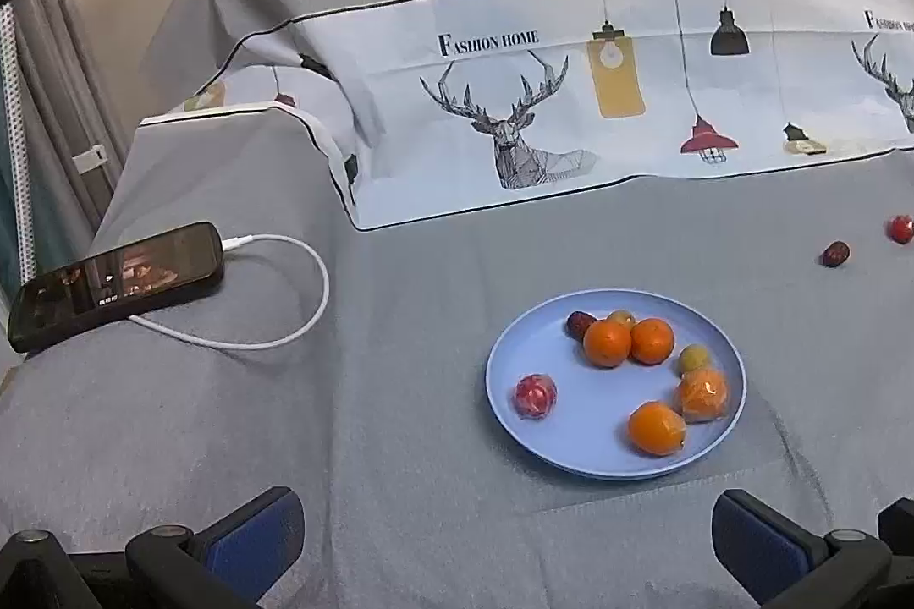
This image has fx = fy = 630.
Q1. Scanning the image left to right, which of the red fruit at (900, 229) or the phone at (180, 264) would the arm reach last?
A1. the red fruit

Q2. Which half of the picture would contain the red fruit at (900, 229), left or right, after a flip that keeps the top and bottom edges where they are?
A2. left

